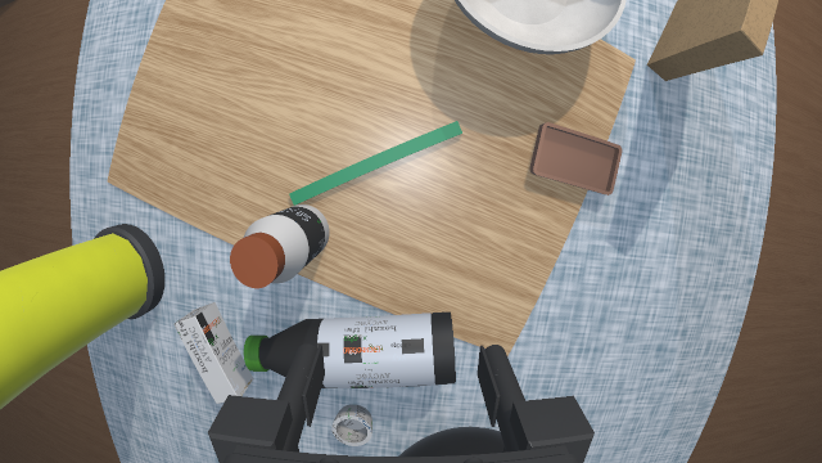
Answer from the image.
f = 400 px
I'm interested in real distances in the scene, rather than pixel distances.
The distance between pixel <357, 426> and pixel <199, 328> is 16.7 centimeters.
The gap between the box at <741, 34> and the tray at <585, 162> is 8.0 centimeters.
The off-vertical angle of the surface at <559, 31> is 54 degrees.
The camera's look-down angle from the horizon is 80 degrees.
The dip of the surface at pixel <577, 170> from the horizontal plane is 0 degrees.
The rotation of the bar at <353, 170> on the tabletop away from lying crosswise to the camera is 23 degrees.
